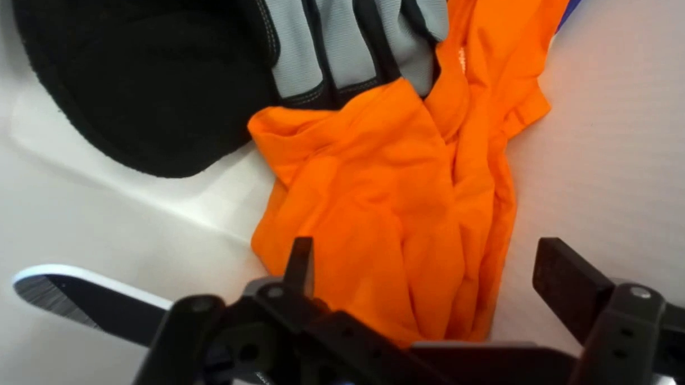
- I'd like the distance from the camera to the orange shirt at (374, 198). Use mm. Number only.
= 222
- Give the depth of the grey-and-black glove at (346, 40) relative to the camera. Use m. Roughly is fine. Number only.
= 0.20
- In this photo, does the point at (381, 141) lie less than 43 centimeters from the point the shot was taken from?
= Yes.
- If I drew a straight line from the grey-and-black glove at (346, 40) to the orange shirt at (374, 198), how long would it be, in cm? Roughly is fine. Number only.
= 8
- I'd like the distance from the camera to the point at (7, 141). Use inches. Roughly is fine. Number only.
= 9
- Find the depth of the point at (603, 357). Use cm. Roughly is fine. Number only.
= 8
